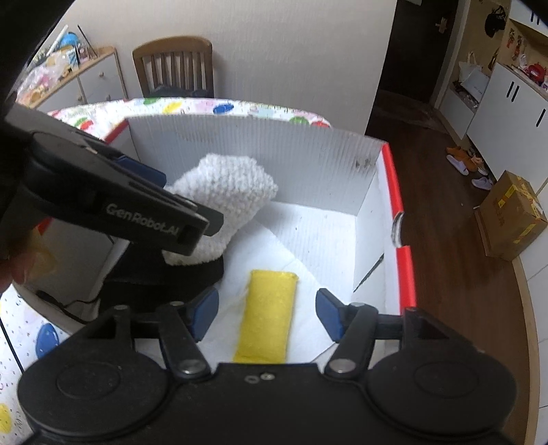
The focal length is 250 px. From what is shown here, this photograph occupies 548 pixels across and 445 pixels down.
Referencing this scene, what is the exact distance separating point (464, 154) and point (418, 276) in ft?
4.602

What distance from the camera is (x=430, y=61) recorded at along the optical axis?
177.1 cm

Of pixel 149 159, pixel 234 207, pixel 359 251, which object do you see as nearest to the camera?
pixel 234 207

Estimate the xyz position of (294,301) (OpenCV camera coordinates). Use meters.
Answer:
(0.023, 0.061, 0.226)

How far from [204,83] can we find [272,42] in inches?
13.92

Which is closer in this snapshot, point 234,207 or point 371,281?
point 371,281

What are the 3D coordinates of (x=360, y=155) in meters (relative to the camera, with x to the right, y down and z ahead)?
(0.087, -0.075, 0.226)

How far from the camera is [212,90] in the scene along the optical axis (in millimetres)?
972

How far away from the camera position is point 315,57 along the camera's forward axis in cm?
88.6

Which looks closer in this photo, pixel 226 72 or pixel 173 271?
pixel 173 271

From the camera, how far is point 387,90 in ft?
7.128

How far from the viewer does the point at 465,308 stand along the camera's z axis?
94.3 cm

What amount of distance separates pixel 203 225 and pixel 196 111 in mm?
390

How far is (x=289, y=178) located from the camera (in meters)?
0.267

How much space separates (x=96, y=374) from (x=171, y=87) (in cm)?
128.3

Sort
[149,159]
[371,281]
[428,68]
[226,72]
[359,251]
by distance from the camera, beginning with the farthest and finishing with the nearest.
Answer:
[428,68] → [226,72] → [149,159] → [359,251] → [371,281]

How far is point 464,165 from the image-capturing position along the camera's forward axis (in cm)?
154.5

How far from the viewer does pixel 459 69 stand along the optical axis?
159.9 cm

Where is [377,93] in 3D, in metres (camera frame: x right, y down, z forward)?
(1.096, -1.418, 2.118)

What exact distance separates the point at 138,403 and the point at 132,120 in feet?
0.917

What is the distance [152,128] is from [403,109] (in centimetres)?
254.5

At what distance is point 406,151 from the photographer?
5.348 ft

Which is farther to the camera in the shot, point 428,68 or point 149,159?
point 428,68
